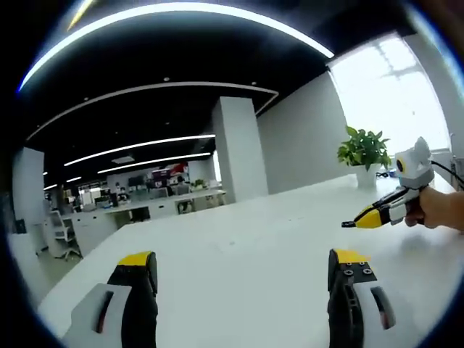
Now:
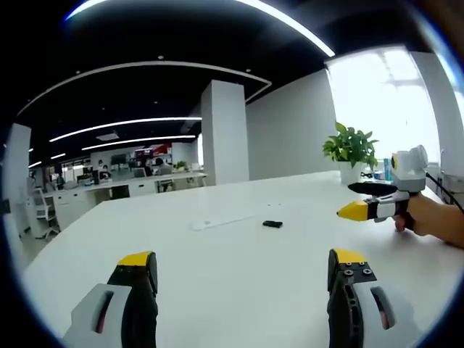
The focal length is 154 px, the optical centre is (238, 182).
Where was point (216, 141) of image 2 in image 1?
[231, 157]
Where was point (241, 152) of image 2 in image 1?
[257, 166]
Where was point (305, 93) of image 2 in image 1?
[312, 99]
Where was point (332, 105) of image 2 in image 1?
[340, 107]
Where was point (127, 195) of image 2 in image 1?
[148, 216]
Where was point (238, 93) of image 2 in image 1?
[247, 107]
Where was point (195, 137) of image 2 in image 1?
[210, 154]
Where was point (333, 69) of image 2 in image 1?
[336, 71]
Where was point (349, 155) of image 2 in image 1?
[363, 158]
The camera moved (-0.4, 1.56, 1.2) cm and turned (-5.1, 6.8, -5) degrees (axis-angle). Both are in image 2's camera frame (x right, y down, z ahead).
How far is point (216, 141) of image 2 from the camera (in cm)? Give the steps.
In image 1: (231, 157)
Lens distortion: small
With the camera's turn undone = (231, 157) rotated by (5.1, -6.8, 5) degrees = (215, 141)
Disparity in x = 215 - 216 = -1 px, too small to triangulate
Estimated depth ≈ 254.6 cm
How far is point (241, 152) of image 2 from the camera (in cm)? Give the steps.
In image 1: (257, 166)
Lens distortion: small
With the camera's turn undone = (257, 166) rotated by (5.1, -6.8, 5) degrees = (241, 153)
Disparity in y = 153 - 152 = 1 px, too small to triangulate
Estimated depth ≈ 280.2 cm
